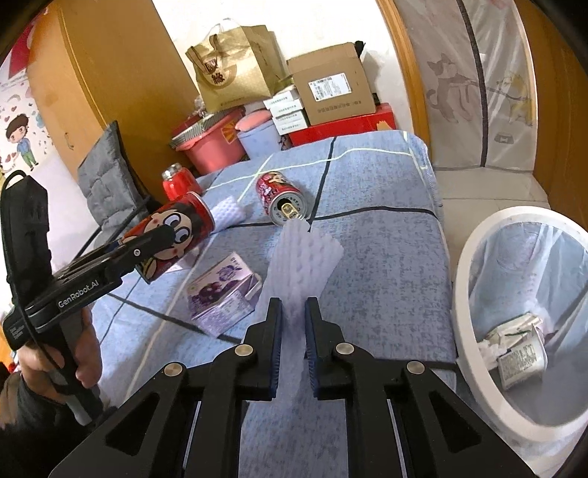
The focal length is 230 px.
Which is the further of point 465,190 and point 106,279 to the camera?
point 465,190

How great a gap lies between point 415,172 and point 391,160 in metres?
0.048

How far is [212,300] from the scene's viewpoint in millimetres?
192

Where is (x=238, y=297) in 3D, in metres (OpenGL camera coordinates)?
(-0.049, -0.051, -0.194)

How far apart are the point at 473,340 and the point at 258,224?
11.20 inches

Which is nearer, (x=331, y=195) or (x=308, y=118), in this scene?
(x=331, y=195)

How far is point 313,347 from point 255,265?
184mm

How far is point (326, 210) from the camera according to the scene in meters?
0.283

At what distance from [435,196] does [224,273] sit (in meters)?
0.298

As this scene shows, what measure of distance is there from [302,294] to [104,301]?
1.518 ft

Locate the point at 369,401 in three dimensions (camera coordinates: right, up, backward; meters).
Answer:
(0.022, -0.046, -0.051)

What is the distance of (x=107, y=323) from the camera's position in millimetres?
285

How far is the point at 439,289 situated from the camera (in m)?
0.156

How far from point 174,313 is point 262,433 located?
18.5 centimetres

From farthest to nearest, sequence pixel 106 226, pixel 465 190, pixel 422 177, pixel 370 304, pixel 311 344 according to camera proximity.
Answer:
pixel 465 190
pixel 106 226
pixel 422 177
pixel 370 304
pixel 311 344

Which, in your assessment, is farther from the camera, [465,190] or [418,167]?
[465,190]

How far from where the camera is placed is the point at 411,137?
14.65 inches

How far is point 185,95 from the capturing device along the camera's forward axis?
0.878 metres

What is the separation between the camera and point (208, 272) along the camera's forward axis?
223 mm

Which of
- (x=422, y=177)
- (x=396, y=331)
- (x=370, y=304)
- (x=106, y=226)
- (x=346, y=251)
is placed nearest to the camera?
(x=396, y=331)

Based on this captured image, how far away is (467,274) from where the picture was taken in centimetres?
14.9

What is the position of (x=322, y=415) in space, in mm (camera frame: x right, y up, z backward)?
(19, -114, -117)

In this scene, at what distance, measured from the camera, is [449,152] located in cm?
100.8
